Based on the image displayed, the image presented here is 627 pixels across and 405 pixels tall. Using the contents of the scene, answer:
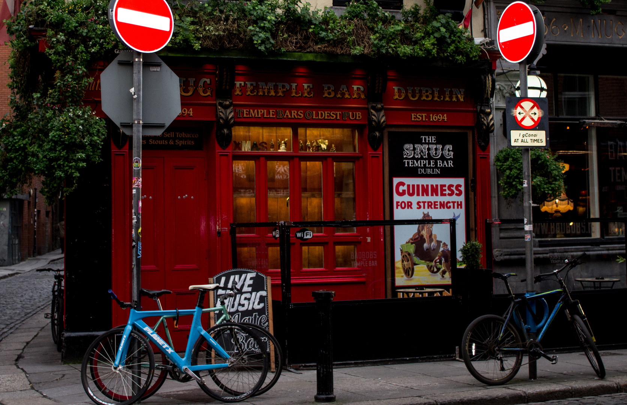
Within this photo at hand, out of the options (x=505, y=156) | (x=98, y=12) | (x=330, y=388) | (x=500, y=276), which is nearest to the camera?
(x=330, y=388)

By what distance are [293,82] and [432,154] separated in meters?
2.49

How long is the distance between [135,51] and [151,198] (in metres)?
3.37

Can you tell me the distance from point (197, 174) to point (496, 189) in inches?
190

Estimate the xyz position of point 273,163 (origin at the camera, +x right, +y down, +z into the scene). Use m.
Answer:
(-0.61, -0.59, 9.09)

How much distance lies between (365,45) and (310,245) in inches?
122

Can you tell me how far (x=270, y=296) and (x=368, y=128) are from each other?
3301 mm

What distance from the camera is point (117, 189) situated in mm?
8156

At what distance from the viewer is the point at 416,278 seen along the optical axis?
779cm

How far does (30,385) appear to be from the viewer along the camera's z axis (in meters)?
6.54

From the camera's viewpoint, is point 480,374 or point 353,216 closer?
point 480,374

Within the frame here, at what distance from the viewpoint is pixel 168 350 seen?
18.5 feet

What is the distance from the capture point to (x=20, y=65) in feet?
26.9

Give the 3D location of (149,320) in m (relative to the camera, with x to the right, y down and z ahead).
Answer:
(-1.63, 1.17, 5.98)

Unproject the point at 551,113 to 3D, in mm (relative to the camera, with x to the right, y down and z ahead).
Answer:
(4471, -1678, 11281)

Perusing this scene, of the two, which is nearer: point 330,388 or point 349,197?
point 330,388

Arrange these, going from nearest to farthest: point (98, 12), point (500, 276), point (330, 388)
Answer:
point (330, 388) → point (500, 276) → point (98, 12)

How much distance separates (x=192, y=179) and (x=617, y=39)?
7.96 m

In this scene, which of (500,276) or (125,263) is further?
(125,263)

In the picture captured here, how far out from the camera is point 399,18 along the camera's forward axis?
960 centimetres

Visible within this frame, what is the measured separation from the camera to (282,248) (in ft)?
23.6

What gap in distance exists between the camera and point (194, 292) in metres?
8.60

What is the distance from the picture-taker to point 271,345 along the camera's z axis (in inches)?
248
